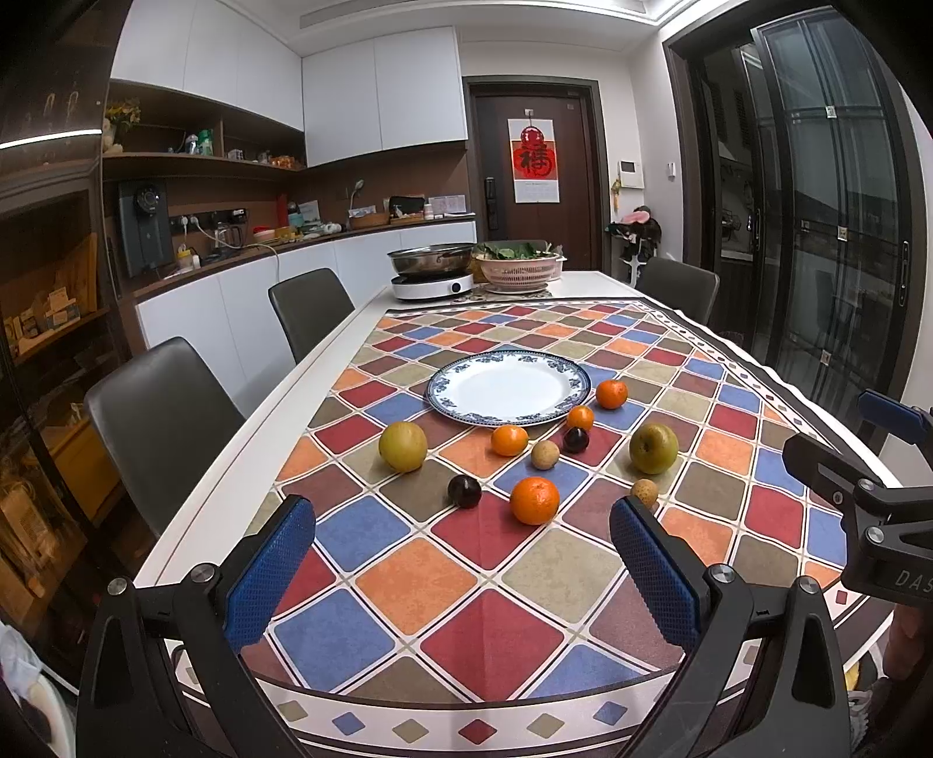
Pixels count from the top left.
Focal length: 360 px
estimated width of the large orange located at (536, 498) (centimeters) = 3.8
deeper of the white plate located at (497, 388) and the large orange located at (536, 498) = white plate
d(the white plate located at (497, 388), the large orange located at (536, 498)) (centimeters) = 24.3
